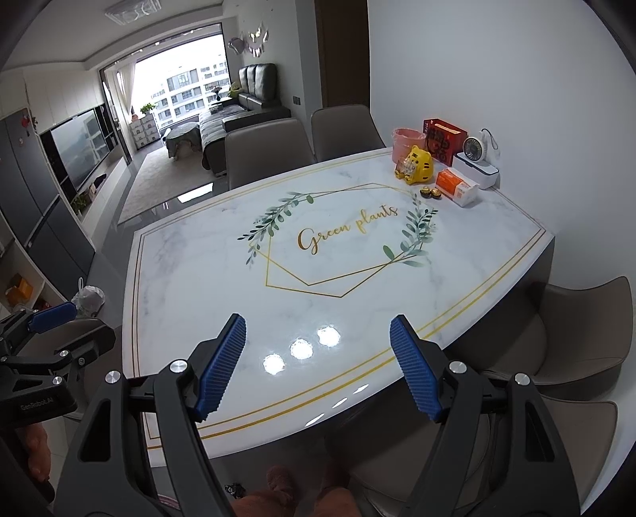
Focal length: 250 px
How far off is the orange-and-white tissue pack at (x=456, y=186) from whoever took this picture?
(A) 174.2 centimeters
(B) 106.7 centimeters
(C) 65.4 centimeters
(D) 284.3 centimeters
(C)
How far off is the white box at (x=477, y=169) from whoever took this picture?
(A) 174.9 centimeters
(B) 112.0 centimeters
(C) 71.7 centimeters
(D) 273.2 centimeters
(C)
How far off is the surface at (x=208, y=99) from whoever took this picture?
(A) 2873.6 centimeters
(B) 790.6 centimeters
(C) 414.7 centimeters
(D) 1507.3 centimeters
(C)
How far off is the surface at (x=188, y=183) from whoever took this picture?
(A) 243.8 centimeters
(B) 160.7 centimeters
(A)
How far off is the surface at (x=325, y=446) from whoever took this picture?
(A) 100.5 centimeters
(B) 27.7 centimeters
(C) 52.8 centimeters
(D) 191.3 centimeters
(C)
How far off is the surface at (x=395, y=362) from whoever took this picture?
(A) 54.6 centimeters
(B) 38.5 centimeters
(B)
